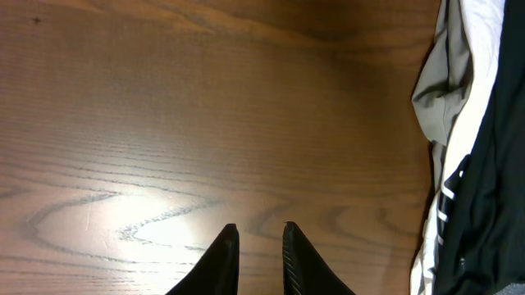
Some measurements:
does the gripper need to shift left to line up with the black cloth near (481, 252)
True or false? false
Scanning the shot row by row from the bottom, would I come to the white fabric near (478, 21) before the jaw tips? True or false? False.
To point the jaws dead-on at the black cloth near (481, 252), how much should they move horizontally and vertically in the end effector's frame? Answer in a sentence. It's 27.8 centimetres right and 18.9 centimetres down.
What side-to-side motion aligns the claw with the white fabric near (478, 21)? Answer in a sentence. It comes to 23.9 centimetres right.
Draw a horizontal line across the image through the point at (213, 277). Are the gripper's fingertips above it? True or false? True.
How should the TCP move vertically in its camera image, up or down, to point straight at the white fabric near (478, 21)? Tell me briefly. Looks like up.
